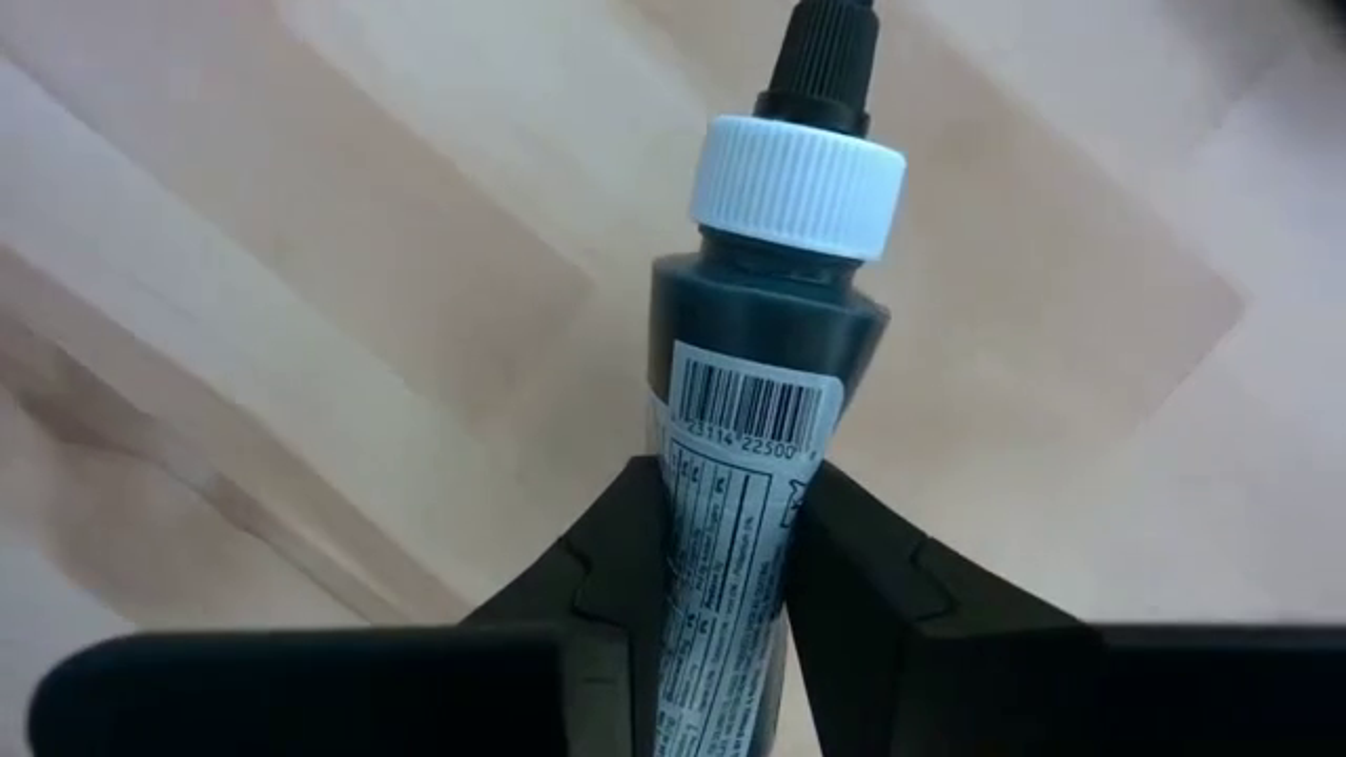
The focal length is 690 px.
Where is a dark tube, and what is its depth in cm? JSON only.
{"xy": [762, 316], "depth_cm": 8.2}
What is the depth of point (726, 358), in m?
0.084
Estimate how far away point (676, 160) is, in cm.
14.8
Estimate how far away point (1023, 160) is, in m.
0.146
